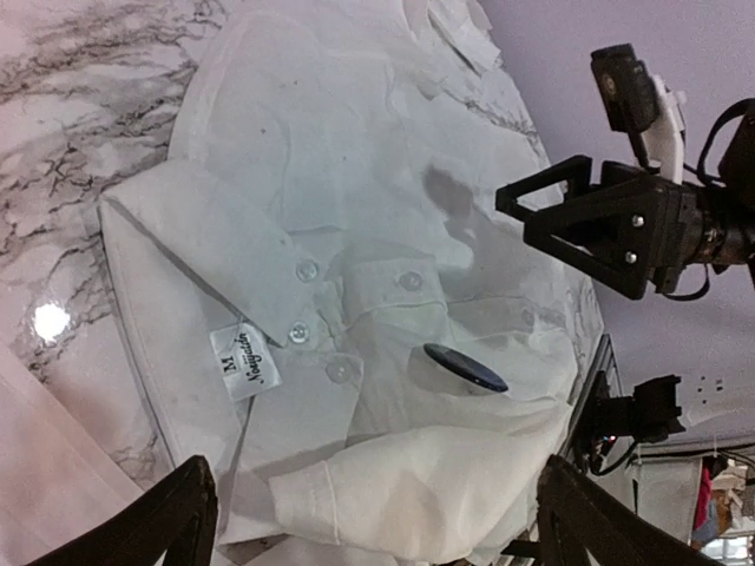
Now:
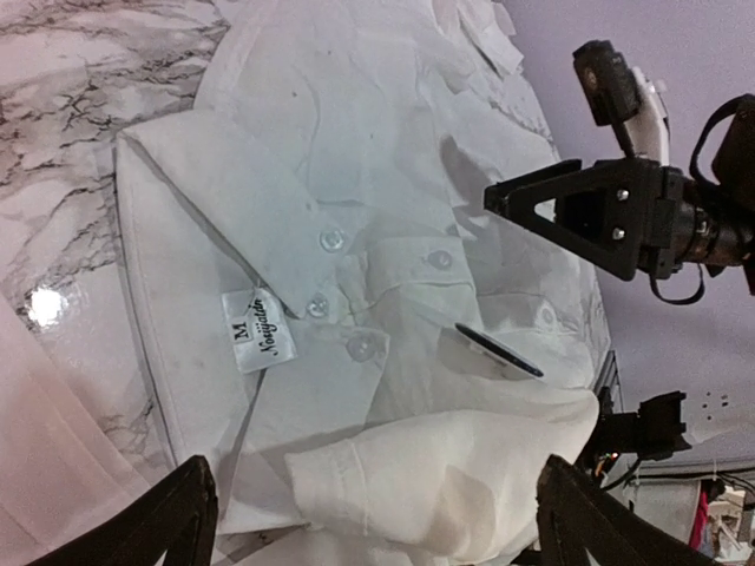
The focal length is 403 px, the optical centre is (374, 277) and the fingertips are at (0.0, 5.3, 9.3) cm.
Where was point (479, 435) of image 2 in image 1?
[443, 451]
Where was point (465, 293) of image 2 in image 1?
[435, 311]
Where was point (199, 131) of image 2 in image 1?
[174, 184]
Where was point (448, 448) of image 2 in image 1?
[413, 464]
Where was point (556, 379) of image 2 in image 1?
[536, 379]
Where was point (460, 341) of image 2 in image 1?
[428, 362]
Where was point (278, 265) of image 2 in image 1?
[258, 302]
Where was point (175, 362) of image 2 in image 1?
[173, 398]
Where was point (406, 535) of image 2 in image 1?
[373, 543]
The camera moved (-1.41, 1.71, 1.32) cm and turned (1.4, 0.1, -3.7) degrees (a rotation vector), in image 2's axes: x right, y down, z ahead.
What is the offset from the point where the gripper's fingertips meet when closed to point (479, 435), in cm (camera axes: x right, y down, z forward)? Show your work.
In image 1: (443, 451)
Lens distortion: significant, but it mostly cancels in the depth
With the camera's turn undone = (443, 451) rotated by (-1.4, -0.1, 3.7) degrees = (431, 467)
Disparity in x = 431 - 479 = -48 px
Pixels from centre = 431 - 374 = 57 px
Depth = (focal length * move right - pixels from centre * move ahead) / disparity = (403 * (-1.41) - 57 * 1.32) / (-48) = (-568.23 - 75.24) / (-48) = -643.47 / (-48) = 13.4 cm
Right of the camera ≈ 3.8 cm
Down from the camera ≈ 5.7 cm
From the fingertips = (right, down, depth) - fingertips = (3.8, 5.7, 13.4) - (0.0, 5.3, 9.3) = (3.8, 0.4, 4.1) cm
Between the fingers? no
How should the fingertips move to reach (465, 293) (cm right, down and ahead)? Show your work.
In image 1: (435, 311)
Lens distortion: small
With the camera's turn undone = (435, 311) rotated by (-1.4, -0.1, 3.7) degrees = (432, 325)
Disparity in x = 432 - 465 = -33 px
Pixels from centre = 432 - 374 = 58 px
Depth = (focal length * move right - pixels from centre * move ahead) / disparity = (403 * (-1.41) - 58 * 1.32) / (-33) = (-568.23 - 76.56) / (-33) = -644.79 / (-33) = 19.5 cm
Right of the camera = (x - centre x) * depth / focal length = (465 - 374) * 19.5 / 403 = 4.4 cm
Down from the camera = (y - centre y) * depth / focal length = (293 - 277) * 19.5 / 403 = 0.8 cm
From the fingertips = (right, down, depth) - fingertips = (4.4, 0.8, 19.5) - (0.0, 5.3, 9.3) = (4.4, -4.5, 10.2) cm
Between the fingers? no
